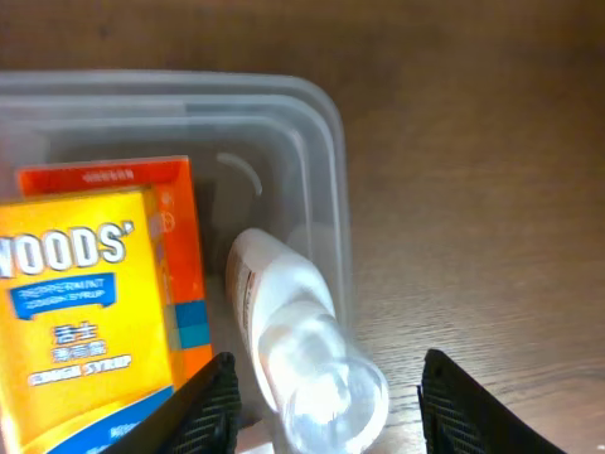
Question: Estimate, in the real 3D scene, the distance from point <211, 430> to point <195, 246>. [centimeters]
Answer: 12.5

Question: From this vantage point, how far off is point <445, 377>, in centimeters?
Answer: 7.7

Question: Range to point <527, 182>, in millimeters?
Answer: 284

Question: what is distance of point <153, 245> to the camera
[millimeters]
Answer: 150

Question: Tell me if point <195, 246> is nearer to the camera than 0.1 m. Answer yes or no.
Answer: No

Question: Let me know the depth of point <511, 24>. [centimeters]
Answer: 26.9

